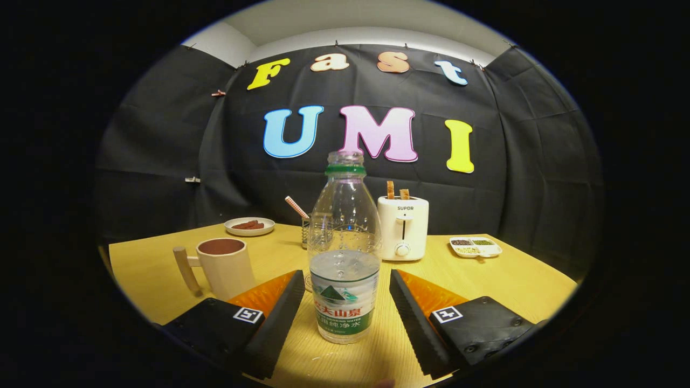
Which is at less depth: the bottle at pixel (345, 259) or point (460, 264)?
1. the bottle at pixel (345, 259)
2. point (460, 264)
Answer:
1
Figure out whether point (360, 173) or point (218, 125) is nearer the camera.
1. point (360, 173)
2. point (218, 125)
Answer:
1
For this image, determine the depth of the cup at pixel (223, 267).
1. 15 centimetres
2. 68 centimetres
3. 32 centimetres
Answer:
1
